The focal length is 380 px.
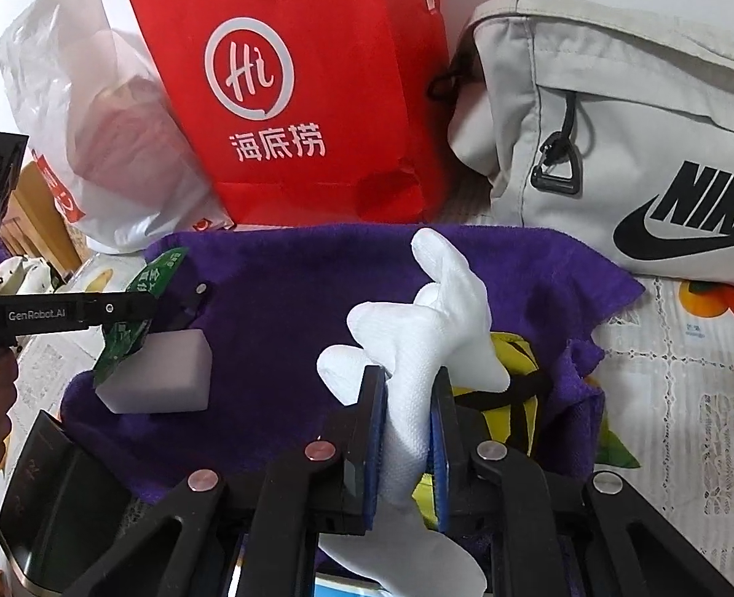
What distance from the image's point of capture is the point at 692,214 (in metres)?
0.16

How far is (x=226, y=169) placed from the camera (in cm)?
32.6

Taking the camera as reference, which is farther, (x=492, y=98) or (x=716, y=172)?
(x=492, y=98)

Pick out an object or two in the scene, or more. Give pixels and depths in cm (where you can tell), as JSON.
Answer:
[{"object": "white glove", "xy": [434, 318], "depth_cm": 12.6}, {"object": "white foam block", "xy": [164, 373], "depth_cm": 21.8}, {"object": "white plastic bag", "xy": [84, 121]}, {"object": "red paper bag", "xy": [299, 96], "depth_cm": 23.6}, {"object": "pale Nike pouch", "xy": [662, 140], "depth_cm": 15.1}]

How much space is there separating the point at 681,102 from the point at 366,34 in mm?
192

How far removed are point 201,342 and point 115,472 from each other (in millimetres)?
110

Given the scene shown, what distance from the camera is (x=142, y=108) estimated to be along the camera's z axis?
0.31 m

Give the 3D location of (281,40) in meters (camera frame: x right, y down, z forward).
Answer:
(-0.061, -0.169, 0.205)

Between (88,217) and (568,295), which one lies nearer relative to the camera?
(568,295)

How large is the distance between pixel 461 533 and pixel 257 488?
0.04m

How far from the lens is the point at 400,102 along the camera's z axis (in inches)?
8.63

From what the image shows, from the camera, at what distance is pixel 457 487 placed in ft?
0.23

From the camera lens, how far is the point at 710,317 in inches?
7.19

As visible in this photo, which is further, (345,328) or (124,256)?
(124,256)

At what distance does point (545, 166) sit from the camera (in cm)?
20.6

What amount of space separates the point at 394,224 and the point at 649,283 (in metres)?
0.19

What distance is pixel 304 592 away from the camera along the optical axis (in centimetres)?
4.5

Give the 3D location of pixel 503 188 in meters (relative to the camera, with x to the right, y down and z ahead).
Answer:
(0.100, -0.081, 0.256)
